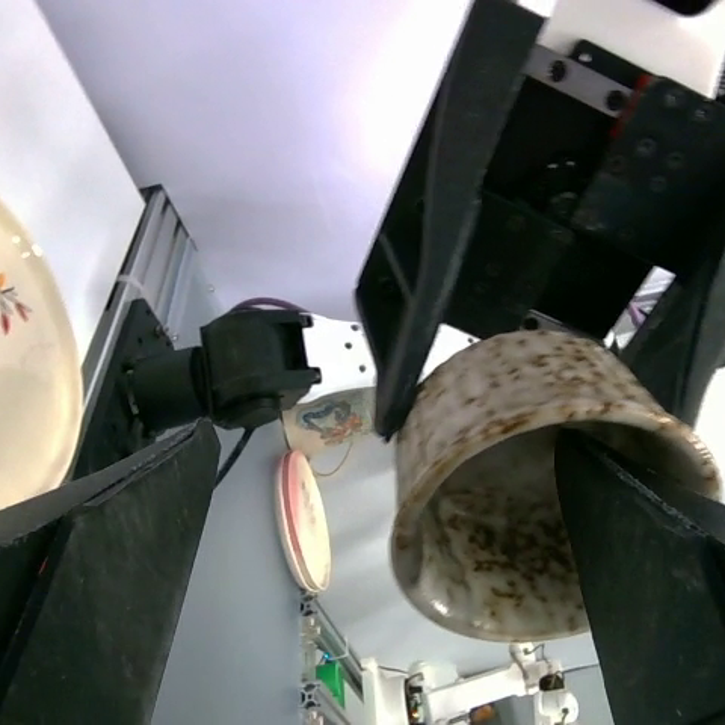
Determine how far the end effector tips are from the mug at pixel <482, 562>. 4.0 cm.
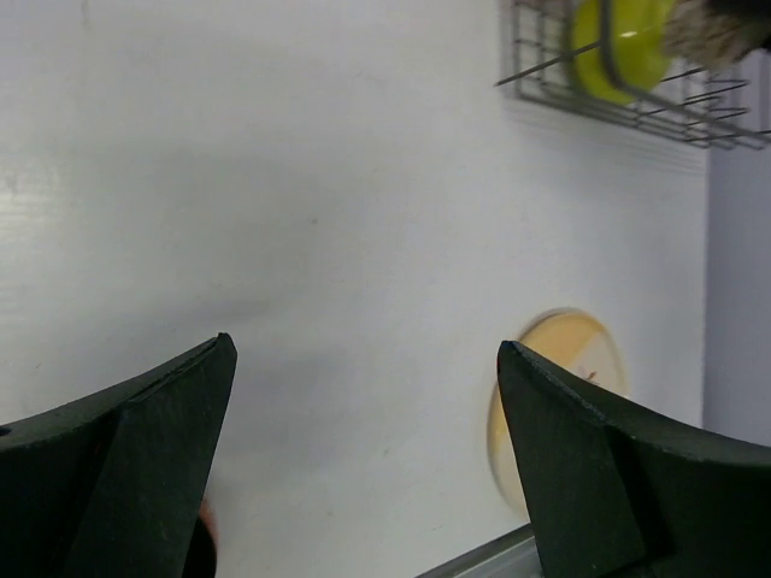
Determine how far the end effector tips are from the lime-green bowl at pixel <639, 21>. 40.6 cm.
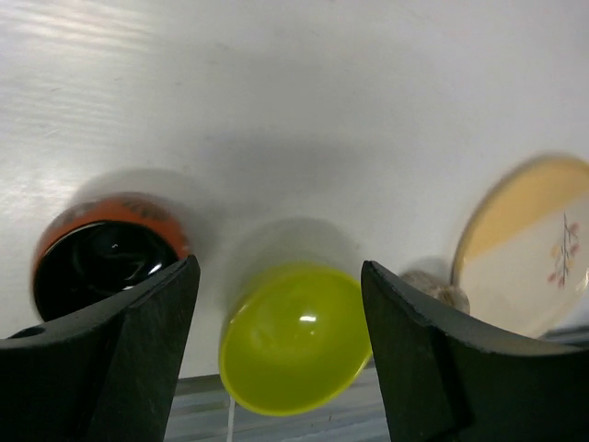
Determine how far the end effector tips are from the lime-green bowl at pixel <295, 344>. 15.5 cm.
